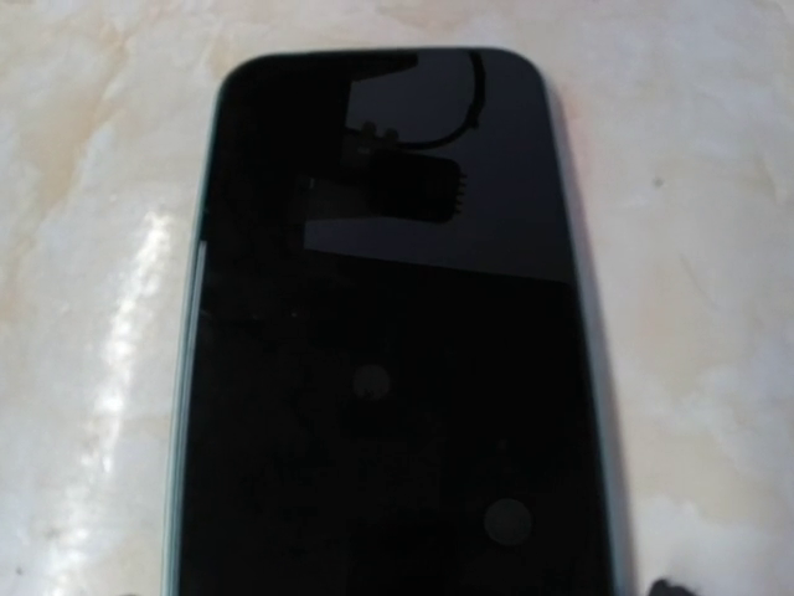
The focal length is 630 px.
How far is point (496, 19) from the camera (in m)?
0.15
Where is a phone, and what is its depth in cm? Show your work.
Position in the image: (387, 435)
Edge pixels: (191, 322), (581, 322)
Size in the image = 581 - 191 = 390 px
Physical size ≈ 6.8 cm
Depth = focal length · physical size / size in the image = 630 · 6.8 / 390 = 11.0 cm
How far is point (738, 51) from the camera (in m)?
0.14
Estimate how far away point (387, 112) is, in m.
0.13
